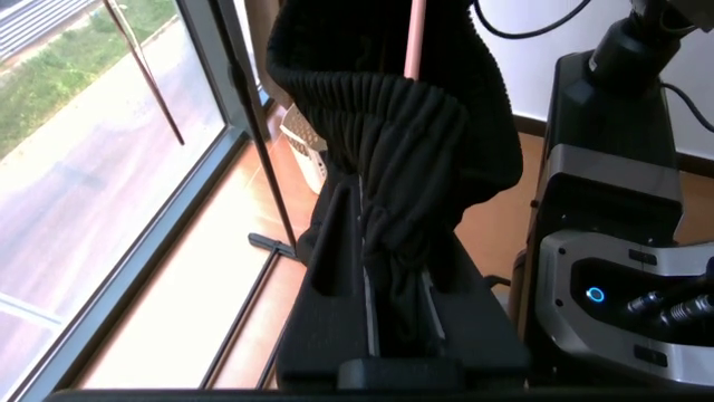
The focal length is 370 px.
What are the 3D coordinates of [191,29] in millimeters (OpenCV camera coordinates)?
(-573, -620, 1273)

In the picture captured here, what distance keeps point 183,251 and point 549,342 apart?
51.87 inches

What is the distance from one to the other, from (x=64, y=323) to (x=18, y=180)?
0.517 metres

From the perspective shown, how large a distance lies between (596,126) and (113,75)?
4.004 ft

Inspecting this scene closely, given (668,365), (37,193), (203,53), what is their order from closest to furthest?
(668,365), (37,193), (203,53)

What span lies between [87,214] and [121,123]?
1.016ft

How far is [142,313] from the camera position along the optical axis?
1.240m

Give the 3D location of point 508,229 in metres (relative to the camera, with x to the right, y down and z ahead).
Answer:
(0.630, 0.104, 1.464)

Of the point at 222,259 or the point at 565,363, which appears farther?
the point at 222,259

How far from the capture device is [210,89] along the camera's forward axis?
1.479 m

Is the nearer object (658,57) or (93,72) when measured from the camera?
(658,57)

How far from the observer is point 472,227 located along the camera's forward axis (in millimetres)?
1463

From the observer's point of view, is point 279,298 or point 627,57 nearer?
point 627,57

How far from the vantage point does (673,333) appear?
1.137 feet

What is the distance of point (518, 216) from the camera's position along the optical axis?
1.499 meters

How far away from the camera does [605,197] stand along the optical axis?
422 mm

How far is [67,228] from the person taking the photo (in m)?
1.084

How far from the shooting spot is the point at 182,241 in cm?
139.4

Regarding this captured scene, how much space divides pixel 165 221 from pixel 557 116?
1.348m

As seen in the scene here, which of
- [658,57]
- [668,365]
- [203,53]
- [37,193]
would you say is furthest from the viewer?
[203,53]

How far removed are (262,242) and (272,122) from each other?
2.167 ft

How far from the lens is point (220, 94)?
4.951ft

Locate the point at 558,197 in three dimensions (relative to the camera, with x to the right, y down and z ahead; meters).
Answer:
(0.249, -0.008, 0.436)
